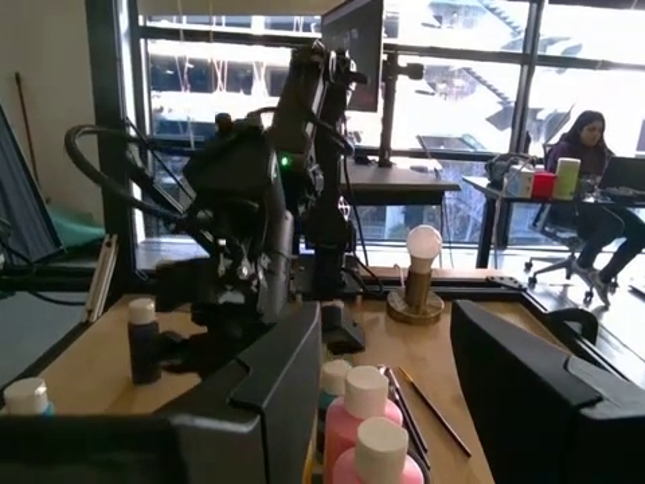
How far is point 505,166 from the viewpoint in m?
2.531

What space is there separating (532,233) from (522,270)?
12.80 inches

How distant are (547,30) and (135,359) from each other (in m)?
3.931

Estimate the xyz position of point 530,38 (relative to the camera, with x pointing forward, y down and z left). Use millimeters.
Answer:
(3375, -1640, -1671)

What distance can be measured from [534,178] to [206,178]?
91.50 inches

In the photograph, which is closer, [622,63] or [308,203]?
[308,203]

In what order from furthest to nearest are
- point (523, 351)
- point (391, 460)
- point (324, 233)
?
point (324, 233) > point (391, 460) > point (523, 351)

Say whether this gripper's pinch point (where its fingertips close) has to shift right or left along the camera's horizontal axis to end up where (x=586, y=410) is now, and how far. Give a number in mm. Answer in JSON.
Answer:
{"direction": "right", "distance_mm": 17}

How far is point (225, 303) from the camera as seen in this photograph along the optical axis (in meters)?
0.320

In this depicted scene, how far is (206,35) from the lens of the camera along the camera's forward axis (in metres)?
3.540

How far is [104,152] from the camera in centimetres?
71.7

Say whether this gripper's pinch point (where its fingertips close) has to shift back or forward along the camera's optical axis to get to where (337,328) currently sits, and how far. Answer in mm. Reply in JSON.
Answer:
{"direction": "forward", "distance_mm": 184}

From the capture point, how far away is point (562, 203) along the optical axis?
7.744 feet

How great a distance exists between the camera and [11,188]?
2.895 m

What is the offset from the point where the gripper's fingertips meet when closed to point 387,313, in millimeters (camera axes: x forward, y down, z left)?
(630, 104, -94)

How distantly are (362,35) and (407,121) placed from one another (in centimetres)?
245.2

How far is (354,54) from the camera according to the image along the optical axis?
126.7 cm

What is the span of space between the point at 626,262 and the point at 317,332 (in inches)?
139.31

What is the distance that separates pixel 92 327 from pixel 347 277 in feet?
1.398

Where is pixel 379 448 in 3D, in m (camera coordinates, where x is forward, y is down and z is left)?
(0.213, 0.102, -0.028)

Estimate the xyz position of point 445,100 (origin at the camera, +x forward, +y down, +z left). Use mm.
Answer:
(3509, -1164, -1012)

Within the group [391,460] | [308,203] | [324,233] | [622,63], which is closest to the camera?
[391,460]

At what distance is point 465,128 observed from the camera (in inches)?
139.72

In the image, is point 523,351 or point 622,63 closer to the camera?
point 523,351

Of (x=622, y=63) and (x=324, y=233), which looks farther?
(x=622, y=63)

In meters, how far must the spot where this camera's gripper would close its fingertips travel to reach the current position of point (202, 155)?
0.257

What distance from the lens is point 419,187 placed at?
1228mm
